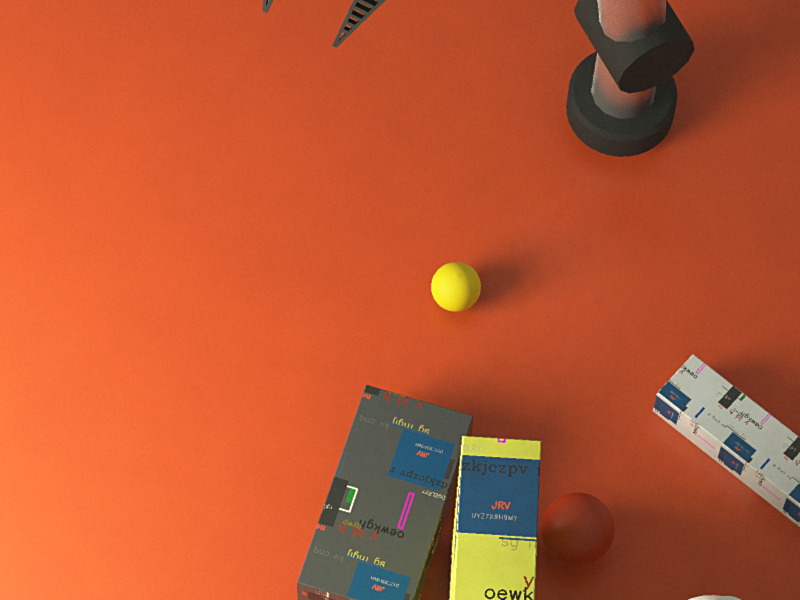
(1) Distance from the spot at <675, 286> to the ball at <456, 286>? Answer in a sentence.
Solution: I get 0.18 m.
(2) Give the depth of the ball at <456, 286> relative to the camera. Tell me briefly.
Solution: Around 2.31 m.
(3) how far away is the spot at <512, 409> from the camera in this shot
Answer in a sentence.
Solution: It's about 2.30 m away.
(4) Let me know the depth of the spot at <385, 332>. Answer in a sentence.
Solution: I'd estimate 2.33 m.
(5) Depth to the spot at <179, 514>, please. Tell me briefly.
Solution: Depth: 2.26 m.
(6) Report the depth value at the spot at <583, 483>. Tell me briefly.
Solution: 2.28 m from the camera.
